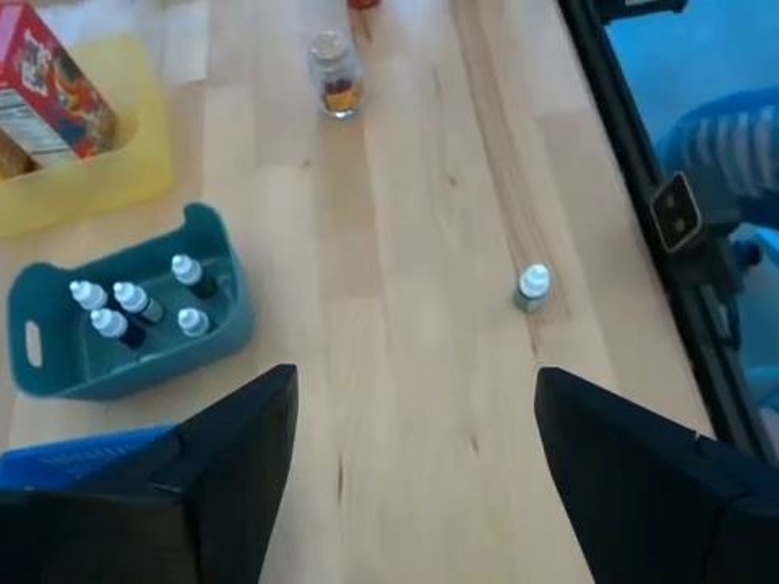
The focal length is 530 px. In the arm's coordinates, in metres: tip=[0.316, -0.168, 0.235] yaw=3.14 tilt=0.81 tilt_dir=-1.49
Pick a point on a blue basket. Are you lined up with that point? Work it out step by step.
Blue basket: pixel (43, 468)
Where the gripper would land, going straight down: (421, 498)
Offset right in the image ~ -0.231 m
Offset up in the image ~ 0.016 m
Image right, in the arm's axes = (cos(yaw), sin(yaw)) = (cos(3.14), sin(3.14)) = (-1.000, 0.002)
Image up, in the arm's axes = (-sin(yaw), cos(yaw)) = (-0.002, -1.000)
Move = offset right * image right + offset up * image up = -0.231 * (-1.000, 0.002) + 0.016 * (-0.002, -1.000) = (0.231, -0.016) m
New position = tip + move = (0.316, -0.168) + (0.231, -0.016) = (0.547, -0.184) m
Length of the move = sqrt(0.231**2 + (-0.016)**2) = 0.232 m
Lined up (within 0.02 m)? 0.232 >= 0.02, so no
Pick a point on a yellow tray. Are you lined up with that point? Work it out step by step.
Yellow tray: pixel (122, 177)
Where the gripper would land, going straight down: (421, 498)
Offset right in the image ~ -0.220 m
Offset up in the image ~ 0.233 m
Image right, in the arm's axes = (cos(yaw), sin(yaw)) = (cos(3.14), sin(3.14)) = (-1.000, 0.002)
Image up, in the arm's axes = (-sin(yaw), cos(yaw)) = (-0.002, -1.000)
Move = offset right * image right + offset up * image up = -0.220 * (-1.000, 0.002) + 0.233 * (-0.002, -1.000) = (0.220, -0.233) m
New position = tip + move = (0.316, -0.168) + (0.220, -0.233) = (0.536, -0.401) m
Length of the move = sqrt(0.220**2 + (-0.233)**2) = 0.320 m
Lined up (within 0.02 m)? 0.320 >= 0.02, so no
